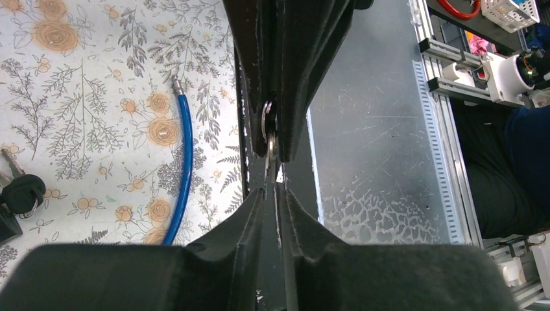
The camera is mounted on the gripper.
Find the left/right offset of the key seen at column 23, row 194 relative to the tips of the gripper. Report lengths in centimetres. Spell it out. Twenty-six centimetres to the left
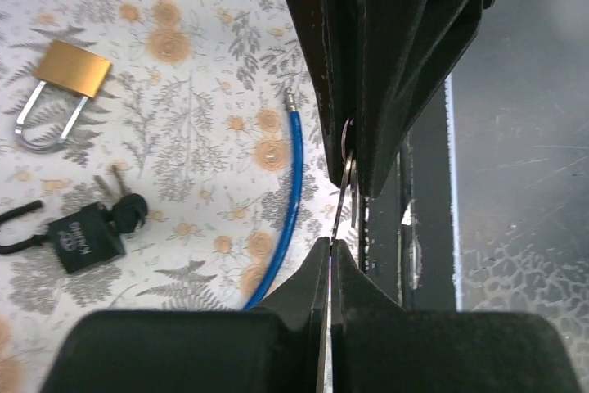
Find the left/right offset of the key seen at column 128, row 211 relative to the tips of the gripper. Report lengths in centimetres. Spell it out. Twenty centimetres to the left
